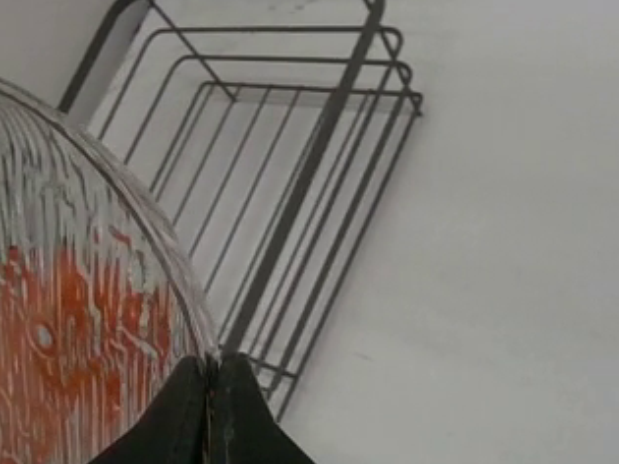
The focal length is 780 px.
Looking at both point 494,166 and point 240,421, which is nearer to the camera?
point 240,421

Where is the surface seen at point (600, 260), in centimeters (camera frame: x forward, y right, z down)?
(40.5, 14.7, 1.5)

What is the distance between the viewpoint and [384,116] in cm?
52.8

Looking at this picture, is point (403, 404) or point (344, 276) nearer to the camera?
point (403, 404)

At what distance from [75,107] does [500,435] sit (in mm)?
540

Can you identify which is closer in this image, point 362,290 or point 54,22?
point 362,290

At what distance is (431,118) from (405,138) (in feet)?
0.065

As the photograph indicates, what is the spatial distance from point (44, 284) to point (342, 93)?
27.2cm

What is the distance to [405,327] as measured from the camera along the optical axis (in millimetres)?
449

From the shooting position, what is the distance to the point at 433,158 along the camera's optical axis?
49.1 centimetres

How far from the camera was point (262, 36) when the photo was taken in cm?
63.6

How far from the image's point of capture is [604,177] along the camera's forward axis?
42.5 cm

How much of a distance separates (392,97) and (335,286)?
137 millimetres

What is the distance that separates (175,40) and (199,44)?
36mm

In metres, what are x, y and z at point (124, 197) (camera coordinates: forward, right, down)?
(0.168, -0.040, -0.007)

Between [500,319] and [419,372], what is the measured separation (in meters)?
0.052

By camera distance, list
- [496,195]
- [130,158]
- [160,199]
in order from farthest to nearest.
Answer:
[130,158]
[160,199]
[496,195]

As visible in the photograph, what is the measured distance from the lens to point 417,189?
48.7 centimetres

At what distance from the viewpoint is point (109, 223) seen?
0.169 metres

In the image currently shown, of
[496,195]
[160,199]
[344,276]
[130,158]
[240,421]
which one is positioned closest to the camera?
[240,421]

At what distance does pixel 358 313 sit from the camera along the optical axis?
0.470m

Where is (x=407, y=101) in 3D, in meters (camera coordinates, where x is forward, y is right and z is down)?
(0.522, 0.064, -0.085)

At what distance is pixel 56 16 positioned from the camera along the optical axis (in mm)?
741
